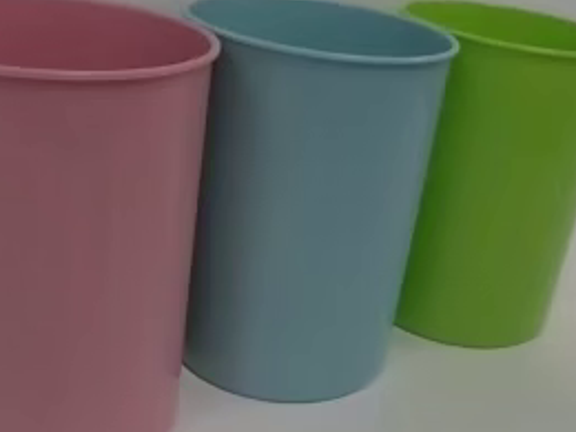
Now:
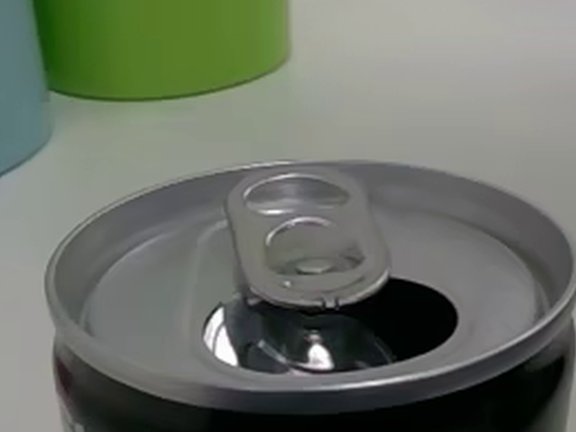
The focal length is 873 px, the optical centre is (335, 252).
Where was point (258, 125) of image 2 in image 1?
[528, 389]
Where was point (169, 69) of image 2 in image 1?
[471, 328]
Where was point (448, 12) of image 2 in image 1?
out of view
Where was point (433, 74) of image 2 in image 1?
out of view
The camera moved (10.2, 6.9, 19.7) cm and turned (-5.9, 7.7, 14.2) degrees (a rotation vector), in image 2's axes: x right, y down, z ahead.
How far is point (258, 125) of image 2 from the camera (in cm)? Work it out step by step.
Same point in image 1: (528, 389)
Lens distortion: small
Without the rotation = (528, 389) rotated by (5.9, -7.7, -14.2) degrees = (424, 261)
Disparity in x = 424 - 258 = 166 px
Pixels from centre = 424 - 335 = 89 px
Depth = (focal length * move right - pixels from centre * move ahead) / disparity = (873 * 10.2 - 89 * 19.7) / 166 = (8904.6 - 1753.3) / 166 = 7151.3 / 166 = 43.1 cm
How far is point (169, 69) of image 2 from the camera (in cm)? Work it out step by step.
Same point in image 1: (471, 328)
Lens distortion: small
Without the rotation = (471, 328) rotated by (5.9, -7.7, -14.2) degrees = (357, 218)
Disparity in x = 357 - 169 = 188 px
Pixels from centre = 357 - 335 = 22 px
Depth = (focal length * move right - pixels from centre * move ahead) / disparity = (873 * 10.2 - 22 * 19.7) / 188 = (8904.6 - 433.4) / 188 = 8471.2 / 188 = 45.1 cm
